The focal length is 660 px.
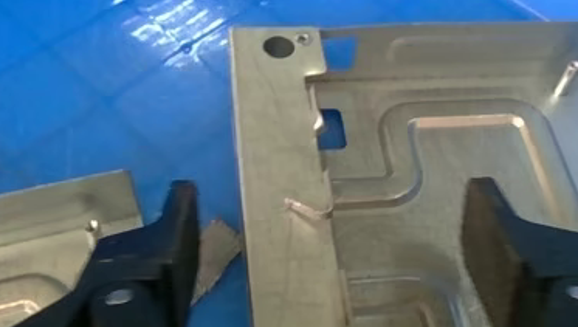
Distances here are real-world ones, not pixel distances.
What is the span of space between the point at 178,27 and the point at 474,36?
11.9cm

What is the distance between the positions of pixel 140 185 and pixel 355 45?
8.9cm

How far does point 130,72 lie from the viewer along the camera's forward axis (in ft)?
0.846

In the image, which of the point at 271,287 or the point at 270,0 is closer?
the point at 271,287

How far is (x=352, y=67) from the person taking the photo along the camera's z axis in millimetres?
229

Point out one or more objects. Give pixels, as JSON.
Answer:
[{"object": "silvery bracket", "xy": [433, 155]}]

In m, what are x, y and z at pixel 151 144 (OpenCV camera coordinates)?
(-0.050, -0.007, 0.239)

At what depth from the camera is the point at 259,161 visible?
19.7 centimetres

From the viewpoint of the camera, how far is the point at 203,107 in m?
0.250

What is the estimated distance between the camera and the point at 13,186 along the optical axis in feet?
0.744

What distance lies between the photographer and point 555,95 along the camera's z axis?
0.236 m

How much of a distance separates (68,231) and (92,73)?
0.262 ft

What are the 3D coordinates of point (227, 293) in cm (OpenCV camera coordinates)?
(-1.9, 4.0, 20.5)

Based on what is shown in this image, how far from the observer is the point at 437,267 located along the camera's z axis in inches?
7.62

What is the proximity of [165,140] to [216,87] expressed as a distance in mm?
31

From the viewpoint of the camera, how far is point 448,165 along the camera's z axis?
0.706ft

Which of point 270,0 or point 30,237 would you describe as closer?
point 30,237
